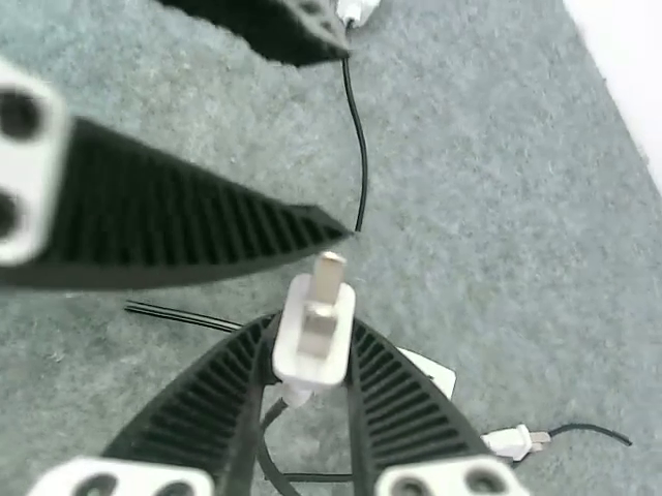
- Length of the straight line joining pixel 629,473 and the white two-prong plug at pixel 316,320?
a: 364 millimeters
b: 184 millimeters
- a
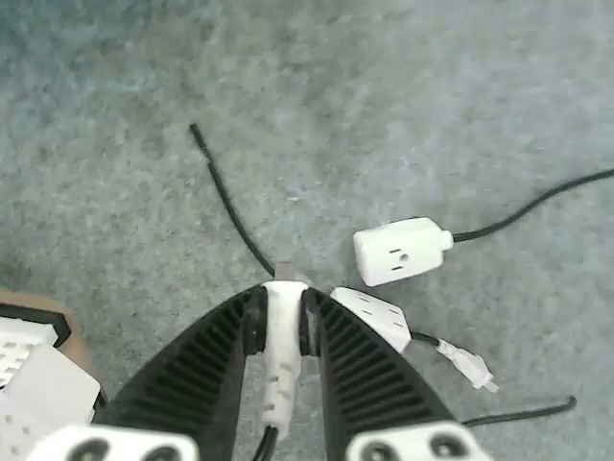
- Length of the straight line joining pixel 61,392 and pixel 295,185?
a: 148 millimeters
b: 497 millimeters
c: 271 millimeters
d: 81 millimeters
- a
